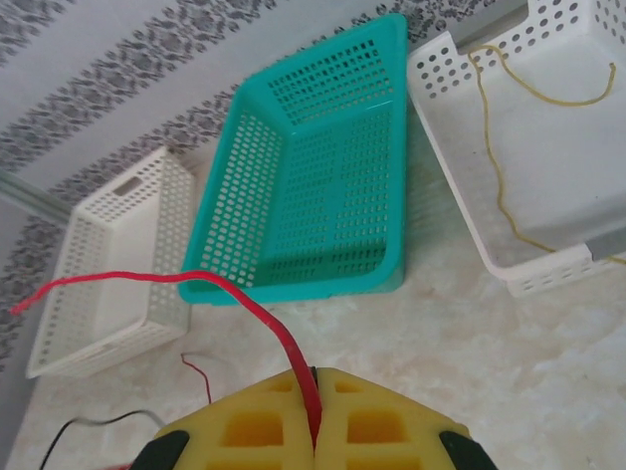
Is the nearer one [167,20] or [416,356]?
[416,356]

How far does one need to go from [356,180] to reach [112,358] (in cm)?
44.0

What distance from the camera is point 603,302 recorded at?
31.2 centimetres

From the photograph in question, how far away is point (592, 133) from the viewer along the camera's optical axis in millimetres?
375

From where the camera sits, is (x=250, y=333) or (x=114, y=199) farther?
(x=114, y=199)

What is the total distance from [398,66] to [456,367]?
306 millimetres

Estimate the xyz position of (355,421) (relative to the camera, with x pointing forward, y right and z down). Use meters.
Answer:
(0.071, 0.008, 0.034)

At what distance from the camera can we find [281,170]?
0.590 m

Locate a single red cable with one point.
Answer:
[244, 295]

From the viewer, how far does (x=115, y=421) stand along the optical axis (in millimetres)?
542

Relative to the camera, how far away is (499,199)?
39.2 cm

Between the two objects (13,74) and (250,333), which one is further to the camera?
(13,74)

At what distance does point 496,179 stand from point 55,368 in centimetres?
63.3

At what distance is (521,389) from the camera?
1.028 ft

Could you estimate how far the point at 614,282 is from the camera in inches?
12.37

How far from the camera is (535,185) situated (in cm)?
38.1

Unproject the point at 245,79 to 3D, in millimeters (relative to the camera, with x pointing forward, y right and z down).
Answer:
(586, -101, -232)

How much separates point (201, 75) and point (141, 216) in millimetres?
317
